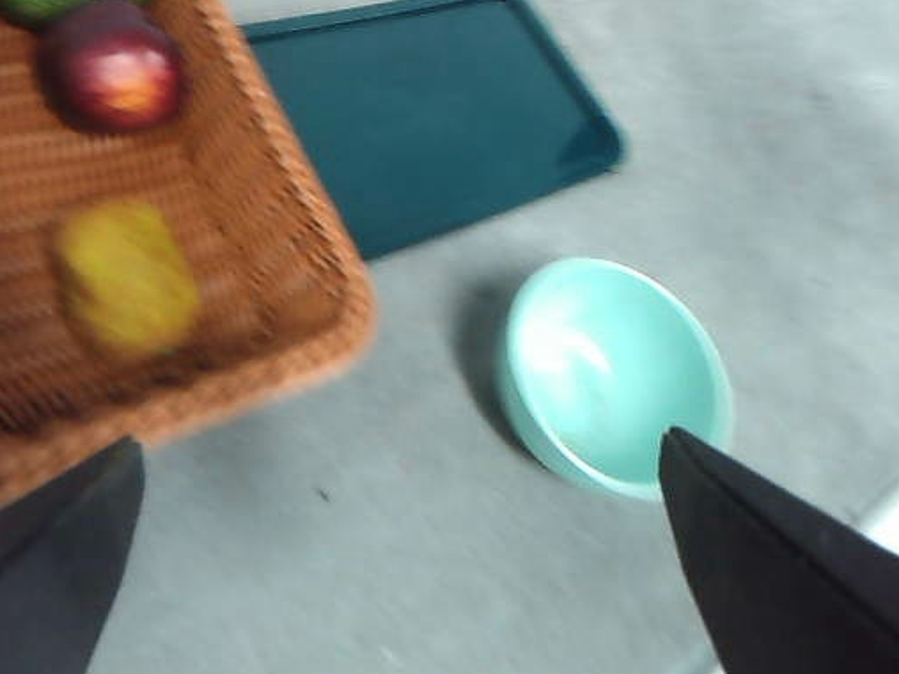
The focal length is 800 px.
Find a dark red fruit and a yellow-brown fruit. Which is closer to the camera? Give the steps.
Dark red fruit: at (112, 66), depth ≈ 36.6 cm
Yellow-brown fruit: at (126, 275), depth ≈ 32.7 cm
Compare the depths: 32.7 < 36.6
Answer: yellow-brown fruit
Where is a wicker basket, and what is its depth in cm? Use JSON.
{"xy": [288, 217], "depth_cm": 37.7}
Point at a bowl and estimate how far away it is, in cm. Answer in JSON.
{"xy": [612, 373], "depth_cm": 46.0}
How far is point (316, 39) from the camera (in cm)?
49.8
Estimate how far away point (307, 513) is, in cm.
36.5
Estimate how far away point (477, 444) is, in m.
0.414
